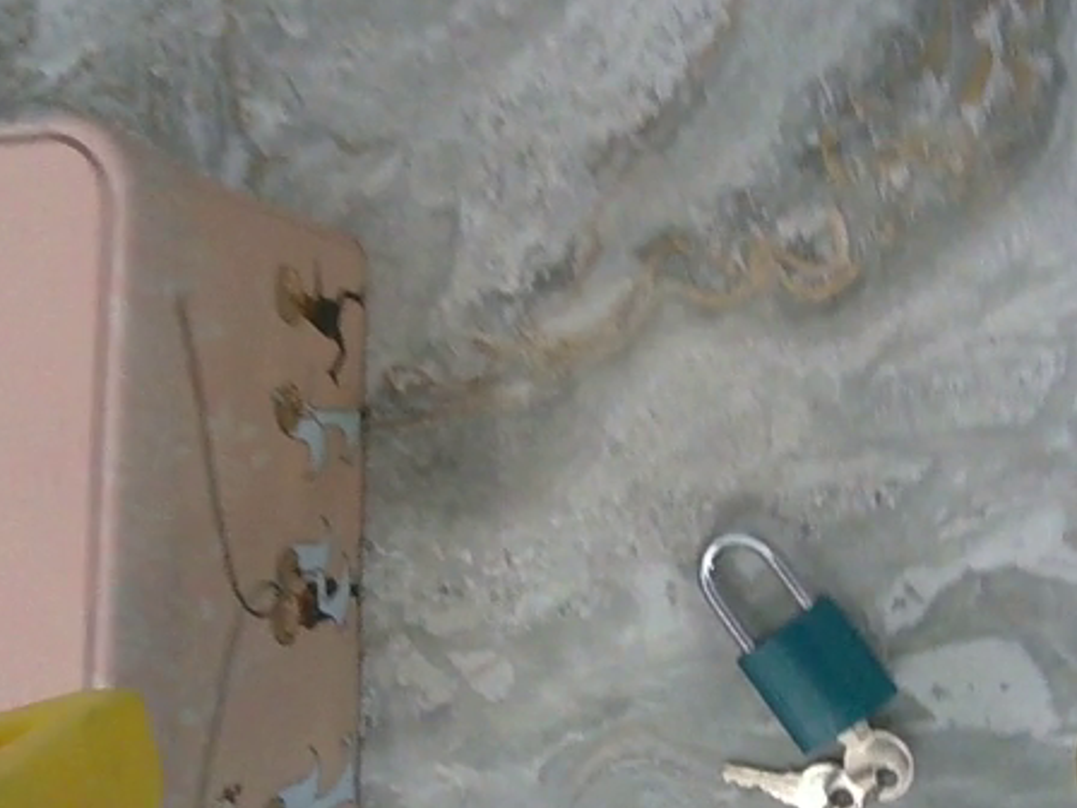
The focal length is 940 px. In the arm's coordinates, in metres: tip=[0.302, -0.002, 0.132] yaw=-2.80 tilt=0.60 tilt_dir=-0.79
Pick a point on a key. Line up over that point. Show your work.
Key: pixel (811, 785)
Spot straight below the gripper: (770, 580)
Offset right in the picture ≈ 0.008 m
Offset up in the picture ≈ -0.043 m
Picture right, in the arm's axes = (cos(yaw), sin(yaw)) = (cos(-2.80), sin(-2.80)) = (-0.942, -0.335)
Picture up, in the arm's axes = (-sin(yaw), cos(yaw)) = (0.335, -0.942)
Move = offset right × picture right + offset up × picture up = 0.008 × (-0.942, -0.335) + (-0.043) × (0.335, -0.942) = (-0.022, 0.038) m
Goal = tip + move = (0.302, -0.002) + (-0.022, 0.038) = (0.280, 0.036) m
Distance to move = √((-0.022)² + 0.038²) = 0.044 m
Lined up before moving (within 0.02 m)? 0.044 ≥ 0.02, so no
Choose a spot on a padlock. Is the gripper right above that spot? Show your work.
Padlock: pixel (811, 664)
Spot straight below the gripper: (770, 580)
Offset right in the picture ≈ 0.009 m
Offset up in the picture ≈ -0.016 m
Picture right, in the arm's axes = (cos(yaw), sin(yaw)) = (cos(-2.80), sin(-2.80)) = (-0.942, -0.335)
Picture up, in the arm's axes = (-sin(yaw), cos(yaw)) = (0.335, -0.942)
Move = offset right × picture right + offset up × picture up = 0.009 × (-0.942, -0.335) + (-0.016) × (0.335, -0.942) = (-0.014, 0.012) m
Goal = tip + move = (0.302, -0.002) + (-0.014, 0.012) = (0.288, 0.010) m
Distance to move = √((-0.014)² + 0.012²) = 0.018 m
Lined up (within 0.02 m)? 0.018 < 0.02, so yes
